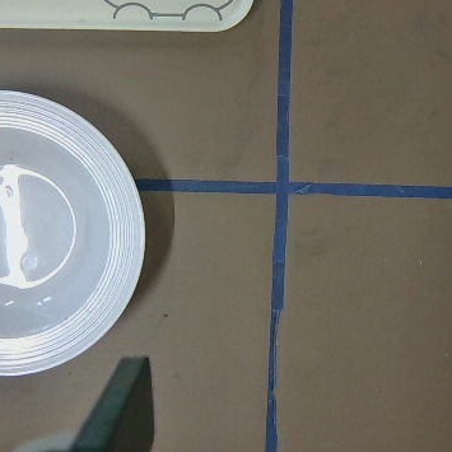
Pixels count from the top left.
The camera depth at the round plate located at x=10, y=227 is 483 millimetres.
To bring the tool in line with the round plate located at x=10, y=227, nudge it left.
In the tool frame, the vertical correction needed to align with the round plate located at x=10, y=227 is 32 millimetres down.
